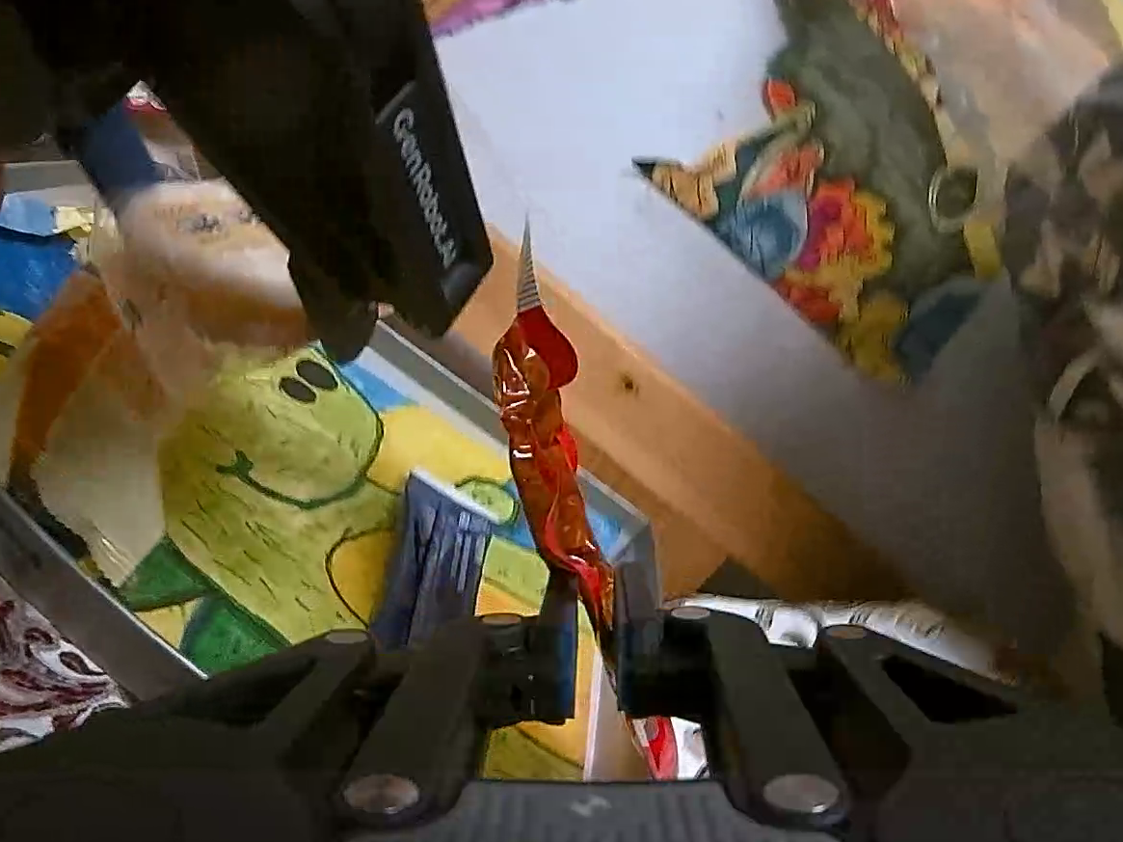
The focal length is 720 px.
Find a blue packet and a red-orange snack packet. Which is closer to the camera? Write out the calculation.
Blue packet: pixel (436, 564), depth ≈ 25.4 cm
Red-orange snack packet: pixel (543, 439), depth ≈ 14.8 cm
Compare the depths: 14.8 < 25.4
Closer: red-orange snack packet
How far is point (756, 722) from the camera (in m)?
0.068
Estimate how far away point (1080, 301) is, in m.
0.252
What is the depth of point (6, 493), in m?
0.125
